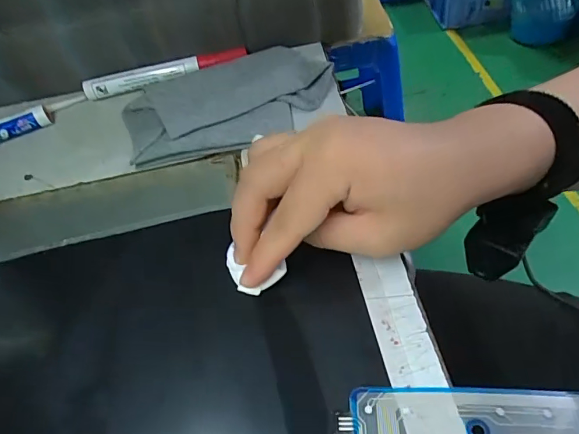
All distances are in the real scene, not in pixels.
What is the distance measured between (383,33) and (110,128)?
979mm

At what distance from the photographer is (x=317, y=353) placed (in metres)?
0.211

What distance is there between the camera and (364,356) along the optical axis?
0.205 m

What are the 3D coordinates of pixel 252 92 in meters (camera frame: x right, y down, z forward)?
(-0.028, -0.094, 0.335)

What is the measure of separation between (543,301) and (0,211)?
470 millimetres

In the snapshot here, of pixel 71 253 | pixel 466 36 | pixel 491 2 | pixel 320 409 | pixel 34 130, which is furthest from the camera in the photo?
pixel 491 2

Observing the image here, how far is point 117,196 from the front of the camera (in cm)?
30.3

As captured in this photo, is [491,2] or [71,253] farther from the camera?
[491,2]

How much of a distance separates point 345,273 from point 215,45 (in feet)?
0.792

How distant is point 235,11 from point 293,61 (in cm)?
5.8

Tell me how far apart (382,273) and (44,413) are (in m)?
0.184

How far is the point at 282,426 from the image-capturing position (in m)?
0.196

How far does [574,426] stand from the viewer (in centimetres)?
17.8

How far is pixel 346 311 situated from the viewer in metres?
0.219

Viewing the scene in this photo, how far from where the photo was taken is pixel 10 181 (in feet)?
1.101

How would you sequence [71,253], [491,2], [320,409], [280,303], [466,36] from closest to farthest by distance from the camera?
1. [320,409]
2. [280,303]
3. [71,253]
4. [466,36]
5. [491,2]

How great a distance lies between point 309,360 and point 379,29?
1.102 m

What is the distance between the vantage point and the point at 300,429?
19.2cm

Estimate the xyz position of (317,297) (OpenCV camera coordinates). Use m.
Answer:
(0.014, 0.041, 0.226)

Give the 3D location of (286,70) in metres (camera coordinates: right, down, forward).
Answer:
(-0.002, -0.114, 0.345)

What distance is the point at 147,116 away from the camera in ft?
1.109

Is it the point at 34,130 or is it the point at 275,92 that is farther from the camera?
the point at 34,130

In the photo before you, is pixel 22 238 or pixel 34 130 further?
pixel 34 130
